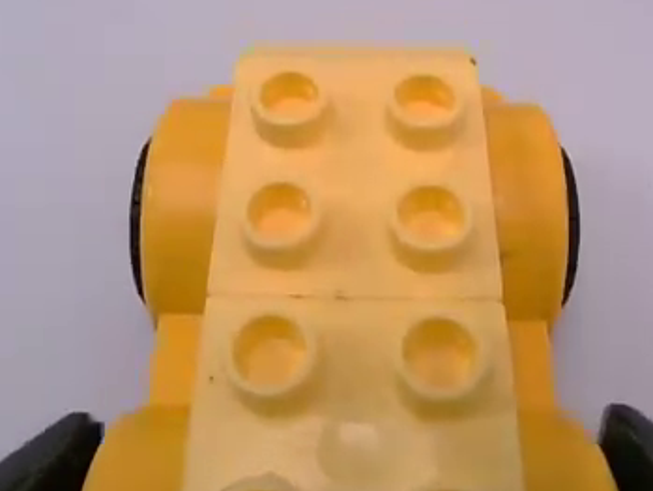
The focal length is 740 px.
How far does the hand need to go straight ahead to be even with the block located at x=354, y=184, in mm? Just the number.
6

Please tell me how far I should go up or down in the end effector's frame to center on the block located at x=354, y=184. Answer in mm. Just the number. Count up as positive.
36

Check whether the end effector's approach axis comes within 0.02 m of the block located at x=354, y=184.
no

